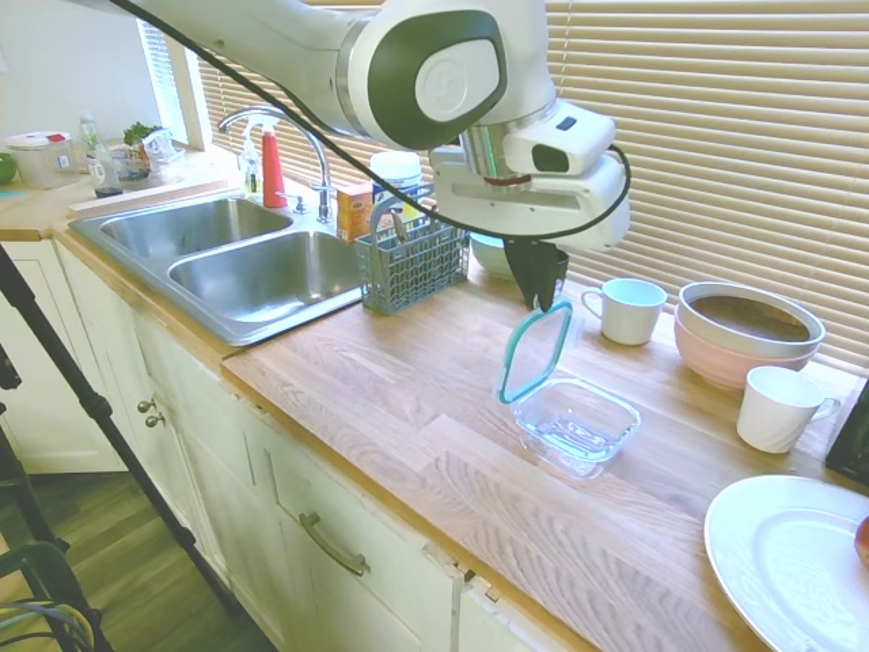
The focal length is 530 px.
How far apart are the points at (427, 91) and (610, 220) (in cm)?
18.7
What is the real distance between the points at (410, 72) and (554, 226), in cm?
20.2
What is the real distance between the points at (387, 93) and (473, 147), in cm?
12.3
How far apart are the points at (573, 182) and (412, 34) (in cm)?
17.5
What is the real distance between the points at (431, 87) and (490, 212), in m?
0.188
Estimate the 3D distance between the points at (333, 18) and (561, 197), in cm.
23.2
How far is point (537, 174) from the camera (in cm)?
44.4
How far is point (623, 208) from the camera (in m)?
0.445
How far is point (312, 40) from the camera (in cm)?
40.6
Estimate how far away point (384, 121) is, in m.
0.359
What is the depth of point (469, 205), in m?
0.534
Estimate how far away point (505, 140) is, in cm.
42.8
